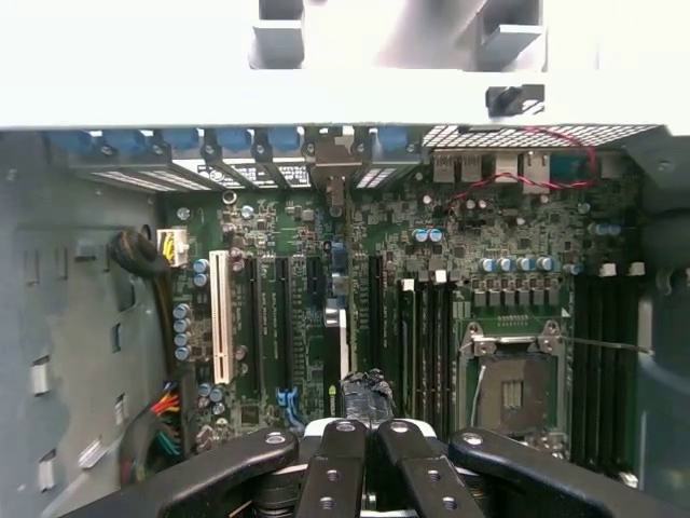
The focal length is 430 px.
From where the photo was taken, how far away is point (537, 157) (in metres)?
0.257

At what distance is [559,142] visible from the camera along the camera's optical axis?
243 mm

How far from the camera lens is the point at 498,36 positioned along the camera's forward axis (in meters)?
0.262

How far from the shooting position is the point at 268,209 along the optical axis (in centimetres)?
28.1

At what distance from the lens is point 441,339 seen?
0.950ft

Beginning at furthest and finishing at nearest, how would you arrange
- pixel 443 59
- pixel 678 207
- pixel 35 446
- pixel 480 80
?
pixel 443 59
pixel 678 207
pixel 35 446
pixel 480 80

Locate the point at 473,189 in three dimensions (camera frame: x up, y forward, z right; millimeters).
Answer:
(50, 283, 87)

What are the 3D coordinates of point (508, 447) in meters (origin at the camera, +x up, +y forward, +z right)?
(-0.043, 0.099, 0.039)

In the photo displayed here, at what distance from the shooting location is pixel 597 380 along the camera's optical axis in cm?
29.8

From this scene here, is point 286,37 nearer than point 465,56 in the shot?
Yes

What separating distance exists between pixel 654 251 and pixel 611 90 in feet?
0.641

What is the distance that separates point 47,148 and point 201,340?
153 mm

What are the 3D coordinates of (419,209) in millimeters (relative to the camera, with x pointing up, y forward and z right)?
(36, 285, 51)

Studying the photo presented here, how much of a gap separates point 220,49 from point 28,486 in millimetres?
266

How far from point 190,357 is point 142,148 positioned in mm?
161

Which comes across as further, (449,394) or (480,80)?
(449,394)

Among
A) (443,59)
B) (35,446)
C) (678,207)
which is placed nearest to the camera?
(35,446)

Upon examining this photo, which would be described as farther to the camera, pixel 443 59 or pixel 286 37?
pixel 443 59

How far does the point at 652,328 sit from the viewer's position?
0.950 ft

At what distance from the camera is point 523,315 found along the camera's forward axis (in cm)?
29.3

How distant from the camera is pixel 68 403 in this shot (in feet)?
0.592

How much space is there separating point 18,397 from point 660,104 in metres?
0.243

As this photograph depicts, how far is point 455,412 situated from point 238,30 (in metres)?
0.302
